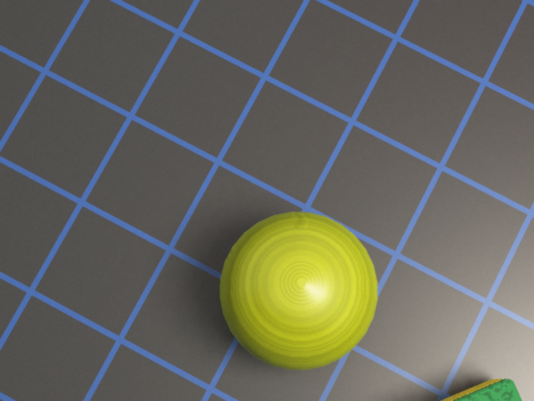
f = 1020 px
Which has the lower depth value, pixel (289, 277) or pixel (339, 171)? Answer: pixel (289, 277)
How far is pixel (259, 46) beyond the ball at (298, 291) as seen from the camera? Report lengths in cm. Round it. Just the number. Answer: 9
Estimate depth: pixel (438, 400). Report lengths in cm. Round it. Just the number. Answer: 49
Could you estimate how far pixel (18, 33) is from the camera? Report lengths in cm. Round it. Just the number. Answer: 52
Could you check if pixel (360, 246) is closer to the camera than 70 cm? Answer: yes
I'd like the distance from the camera to pixel (329, 353). Report lengths in cm. Round it. Just the number. Answer: 44
what's the real distance pixel (18, 33) to pixel (360, 246)
Report lengths in cm. Round it. Just the number. Answer: 21
